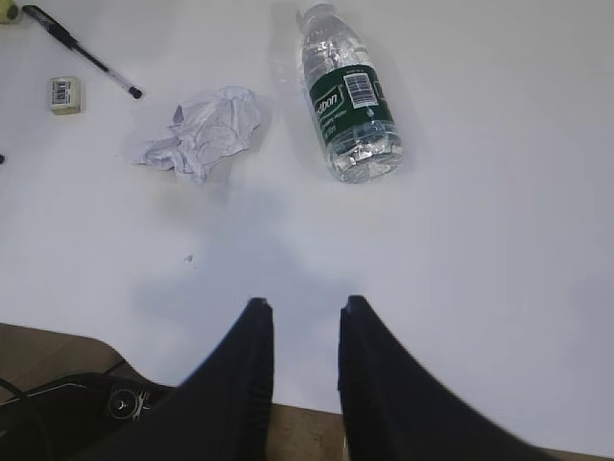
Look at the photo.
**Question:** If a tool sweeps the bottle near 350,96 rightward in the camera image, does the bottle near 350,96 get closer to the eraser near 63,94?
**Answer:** No

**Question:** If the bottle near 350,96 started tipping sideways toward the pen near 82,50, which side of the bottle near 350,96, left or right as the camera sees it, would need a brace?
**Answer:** Left

